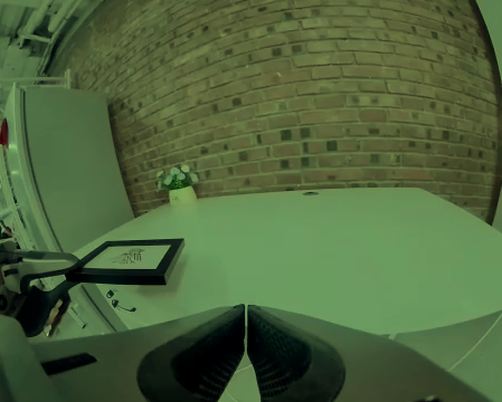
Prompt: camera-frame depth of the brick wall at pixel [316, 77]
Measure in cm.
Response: ~58.7cm.

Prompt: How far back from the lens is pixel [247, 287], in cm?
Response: ~21.9cm.

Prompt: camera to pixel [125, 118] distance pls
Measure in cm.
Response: ~87.0cm.

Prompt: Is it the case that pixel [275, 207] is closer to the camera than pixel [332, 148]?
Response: Yes.

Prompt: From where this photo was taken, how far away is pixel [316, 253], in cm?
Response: ~27.3cm.

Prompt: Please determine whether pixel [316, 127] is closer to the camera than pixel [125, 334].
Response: No.

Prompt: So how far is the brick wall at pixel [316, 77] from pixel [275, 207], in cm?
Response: ~54.6cm.

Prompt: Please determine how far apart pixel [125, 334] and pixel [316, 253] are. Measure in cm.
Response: ~28.3cm.

